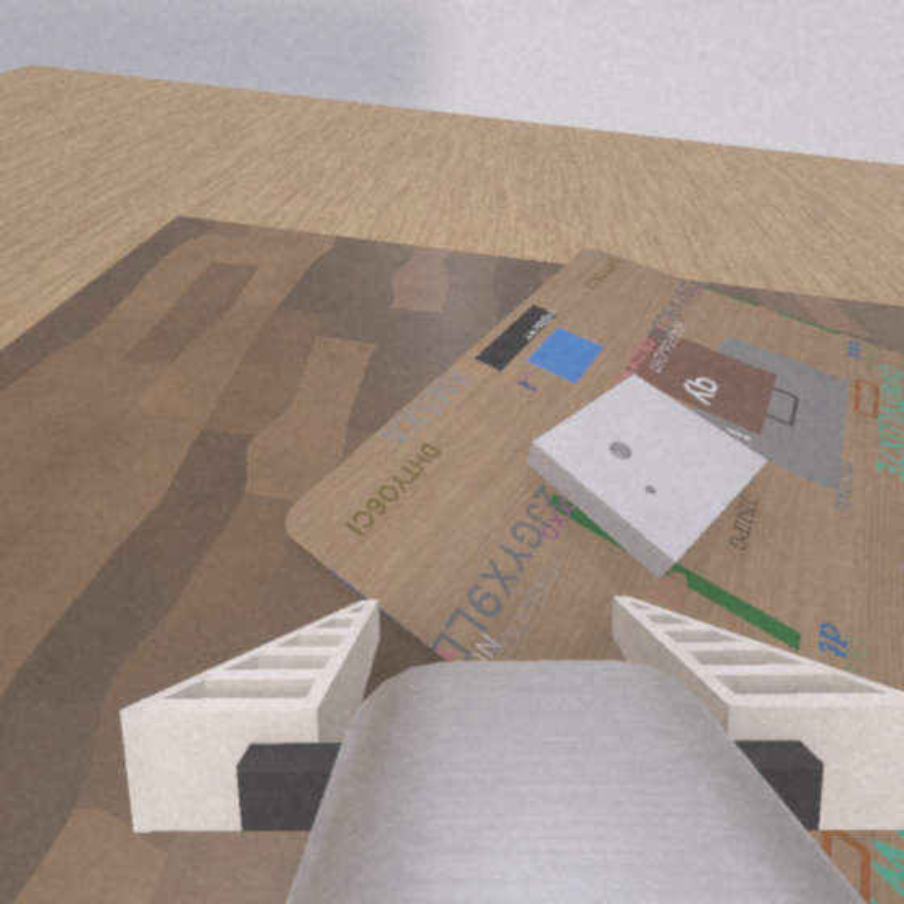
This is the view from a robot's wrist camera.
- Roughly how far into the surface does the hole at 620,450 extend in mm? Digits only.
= 8
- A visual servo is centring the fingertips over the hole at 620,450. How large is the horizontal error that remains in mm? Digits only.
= 117
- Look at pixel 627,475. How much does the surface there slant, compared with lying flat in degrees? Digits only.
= 0
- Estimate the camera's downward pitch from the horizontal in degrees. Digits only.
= 51
